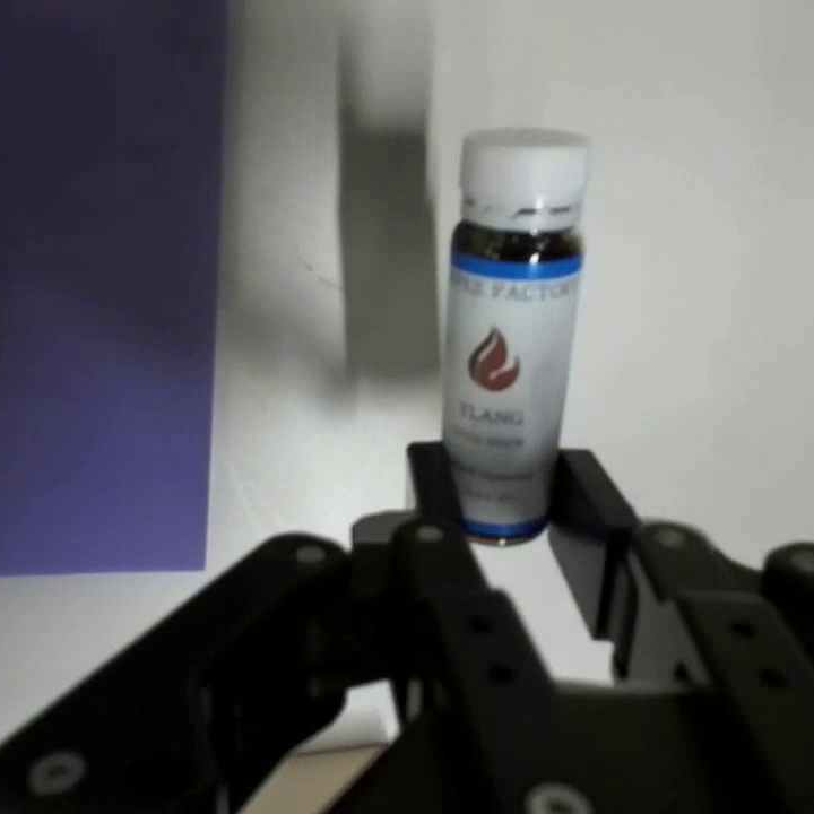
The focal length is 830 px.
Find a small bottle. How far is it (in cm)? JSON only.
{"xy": [525, 165], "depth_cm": 13.5}
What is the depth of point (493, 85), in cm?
20.1
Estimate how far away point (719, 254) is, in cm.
22.5
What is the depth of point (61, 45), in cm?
17.5
